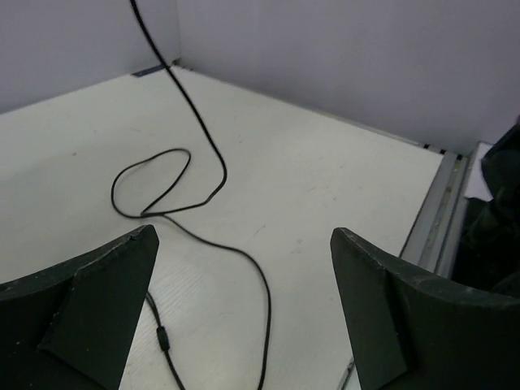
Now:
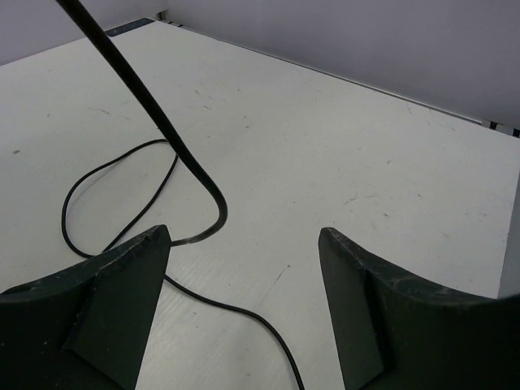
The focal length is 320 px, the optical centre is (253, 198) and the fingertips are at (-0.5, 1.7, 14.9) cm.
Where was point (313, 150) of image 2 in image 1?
[287, 158]
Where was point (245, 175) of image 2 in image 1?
[237, 172]
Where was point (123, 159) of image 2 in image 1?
[150, 160]
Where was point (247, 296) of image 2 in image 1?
[235, 241]
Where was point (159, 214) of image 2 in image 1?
[177, 194]
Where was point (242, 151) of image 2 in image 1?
[236, 157]
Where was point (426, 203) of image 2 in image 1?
[363, 192]
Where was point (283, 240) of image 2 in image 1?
[262, 211]
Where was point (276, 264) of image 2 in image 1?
[256, 224]
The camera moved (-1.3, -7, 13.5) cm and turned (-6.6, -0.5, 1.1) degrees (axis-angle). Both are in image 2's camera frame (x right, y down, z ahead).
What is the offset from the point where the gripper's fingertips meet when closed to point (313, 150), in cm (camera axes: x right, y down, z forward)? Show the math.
Match in image 1: (287, 158)
Lens distortion: small
Without the rotation = (287, 158) rotated by (6.6, 0.5, -1.1) degrees = (289, 119)
Shift in y = 119 - 150 = -31 px
Pixels from centre = 119 - 198 = -79 px
Depth = (focal length * move down - pixels from centre * move ahead) / shift = (320 * (-7) - (-79) * 13.5) / (-31) = (-2240 - (-1066.5)) / (-31) = -1173.5 / (-31) = 37.9 cm
Right of the camera = (x - centre x) * depth / focal length = (313 - 253) * 37.9 / 320 = 7.1 cm
Down from the camera = (y - centre y) * depth / focal length = (150 - 198) * 37.9 / 320 = -5.7 cm
Offset = (right, down, depth) - fingertips = (7.1, -5.7, 37.9) - (-0.5, 1.7, 14.9) = (7.6, -7.4, 23.0) cm
Would closing now pinch that exact spot? no
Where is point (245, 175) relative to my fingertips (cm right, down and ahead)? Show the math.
Match in image 1: (237, 172)
Lens distortion: small
Without the rotation = (237, 172) rotated by (6.6, 0.5, -1.1) degrees = (239, 135)
Shift in y = 135 - 175 = -40 px
Pixels from centre = 135 - 198 = -63 px
Depth = (focal length * move down - pixels from centre * move ahead) / shift = (320 * (-7) - (-63) * 13.5) / (-40) = (-2240 - (-850.5)) / (-40) = -1389.5 / (-40) = 34.7 cm
Right of the camera = (x - centre x) * depth / focal length = (245 - 253) * 34.7 / 320 = -0.9 cm
Down from the camera = (y - centre y) * depth / focal length = (175 - 198) * 34.7 / 320 = -2.5 cm
Offset = (right, down, depth) - fingertips = (-0.9, -2.5, 34.7) - (-0.5, 1.7, 14.9) = (-0.4, -4.2, 19.8) cm
Would closing now pinch that exact spot? no
